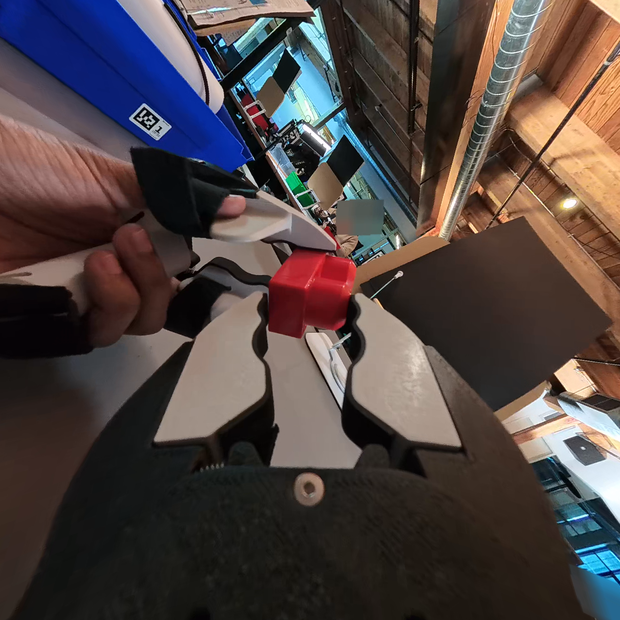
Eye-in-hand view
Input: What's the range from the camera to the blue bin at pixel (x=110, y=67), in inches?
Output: 10.8
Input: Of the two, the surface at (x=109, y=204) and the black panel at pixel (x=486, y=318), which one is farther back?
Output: black panel at pixel (x=486, y=318)
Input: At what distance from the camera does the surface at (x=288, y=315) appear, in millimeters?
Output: 132
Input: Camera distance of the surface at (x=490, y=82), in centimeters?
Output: 230.6
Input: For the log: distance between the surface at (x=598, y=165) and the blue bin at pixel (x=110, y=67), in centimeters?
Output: 396.3
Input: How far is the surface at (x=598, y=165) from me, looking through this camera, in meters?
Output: 2.544
